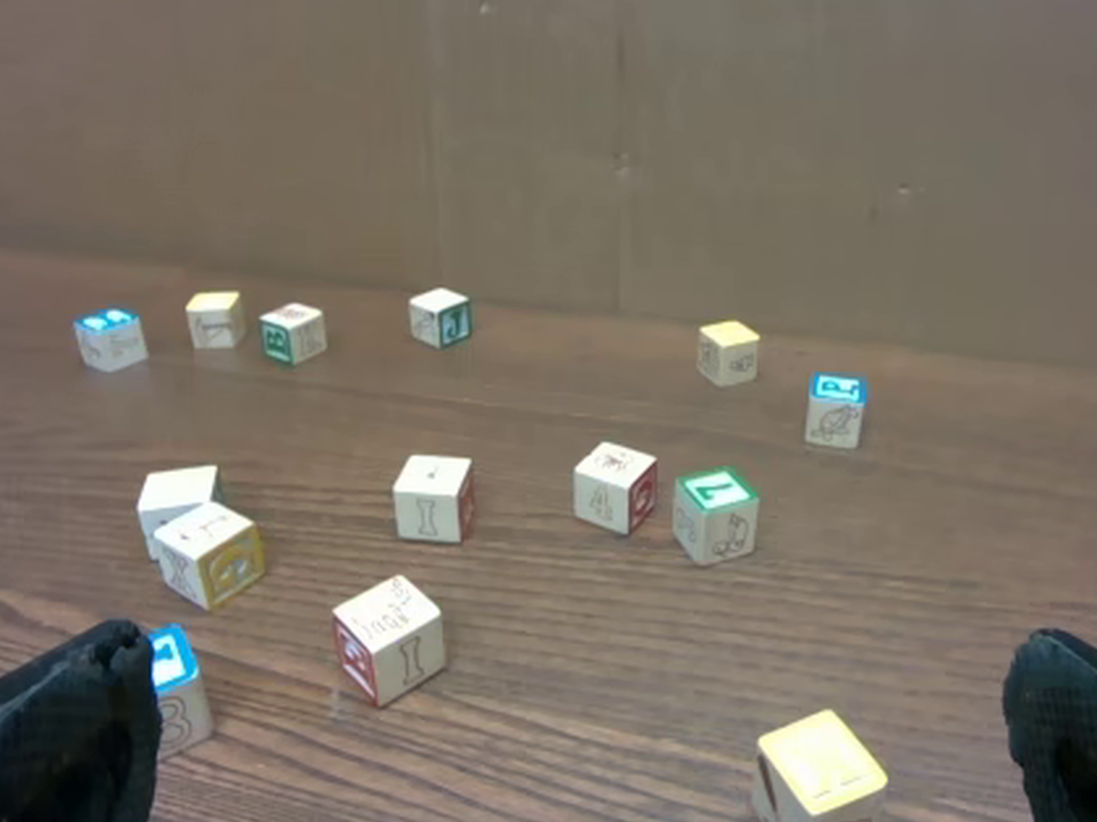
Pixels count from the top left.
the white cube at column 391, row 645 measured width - 4 cm
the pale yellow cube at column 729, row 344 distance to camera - 53 cm
